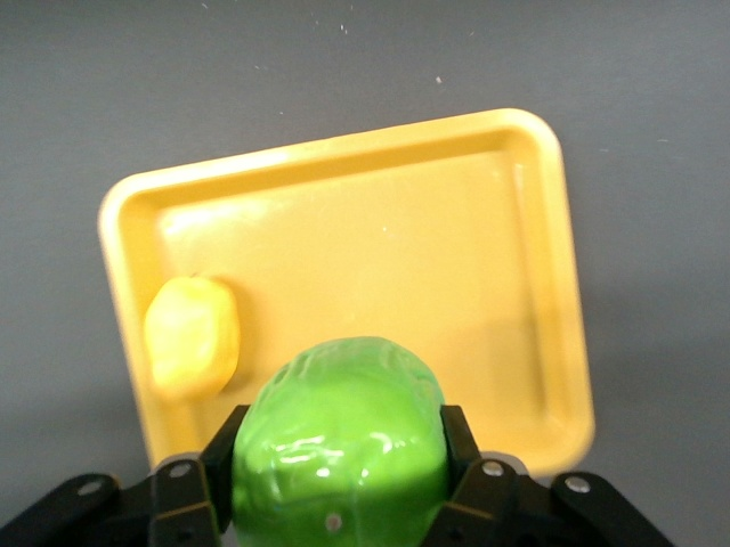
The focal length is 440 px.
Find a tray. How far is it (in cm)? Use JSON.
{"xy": [422, 236], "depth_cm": 33.7}
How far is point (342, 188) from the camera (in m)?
0.335
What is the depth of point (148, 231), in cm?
33.4
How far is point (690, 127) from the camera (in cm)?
32.5
